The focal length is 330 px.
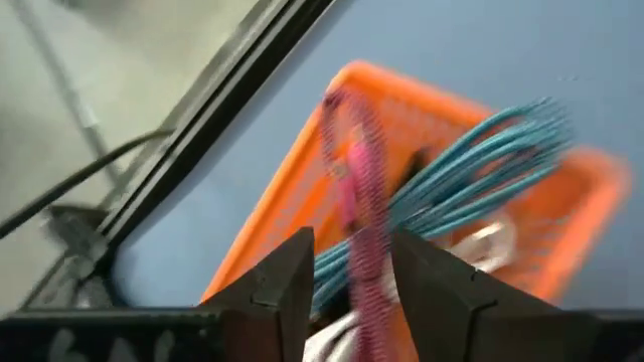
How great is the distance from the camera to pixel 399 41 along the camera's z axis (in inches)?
8.05

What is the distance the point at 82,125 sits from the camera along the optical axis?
5.867ft

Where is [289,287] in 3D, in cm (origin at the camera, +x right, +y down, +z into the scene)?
(-0.7, 2.0, 6.5)

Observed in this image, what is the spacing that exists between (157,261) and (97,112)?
1.952 metres

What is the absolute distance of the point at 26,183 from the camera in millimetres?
1865

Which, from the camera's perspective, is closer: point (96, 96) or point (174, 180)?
point (174, 180)

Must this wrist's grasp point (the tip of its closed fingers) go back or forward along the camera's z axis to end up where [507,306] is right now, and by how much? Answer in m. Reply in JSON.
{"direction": "back", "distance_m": 0.052}

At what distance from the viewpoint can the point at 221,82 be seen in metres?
0.237

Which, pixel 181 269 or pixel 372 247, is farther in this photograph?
pixel 181 269

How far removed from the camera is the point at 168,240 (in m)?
0.240

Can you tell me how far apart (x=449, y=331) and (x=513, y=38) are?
0.175 m

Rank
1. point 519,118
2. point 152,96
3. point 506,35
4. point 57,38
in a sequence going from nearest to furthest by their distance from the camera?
point 519,118, point 506,35, point 152,96, point 57,38

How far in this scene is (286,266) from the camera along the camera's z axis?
7.5 centimetres

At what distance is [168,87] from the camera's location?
1584 mm

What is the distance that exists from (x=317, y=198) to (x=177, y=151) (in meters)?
0.130

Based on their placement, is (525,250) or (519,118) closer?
(519,118)

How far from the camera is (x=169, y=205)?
0.248 meters

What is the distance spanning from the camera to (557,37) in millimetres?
170

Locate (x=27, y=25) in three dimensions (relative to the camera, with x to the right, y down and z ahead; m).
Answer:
(-2.113, -1.135, 2.302)

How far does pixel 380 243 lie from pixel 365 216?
0.012m

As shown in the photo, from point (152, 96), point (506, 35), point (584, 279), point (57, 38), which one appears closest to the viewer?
point (584, 279)

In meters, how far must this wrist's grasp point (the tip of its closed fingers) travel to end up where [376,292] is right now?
0.029

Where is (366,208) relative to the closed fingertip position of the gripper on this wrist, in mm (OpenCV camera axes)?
(6, -10, 15)

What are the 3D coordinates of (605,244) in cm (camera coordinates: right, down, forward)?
(12.5, 2.7, 14.4)

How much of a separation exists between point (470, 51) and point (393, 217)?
11.9cm

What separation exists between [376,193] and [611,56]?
0.142 meters

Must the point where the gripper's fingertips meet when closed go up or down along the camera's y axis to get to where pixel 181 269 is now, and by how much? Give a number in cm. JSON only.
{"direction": "down", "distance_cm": 4.1}
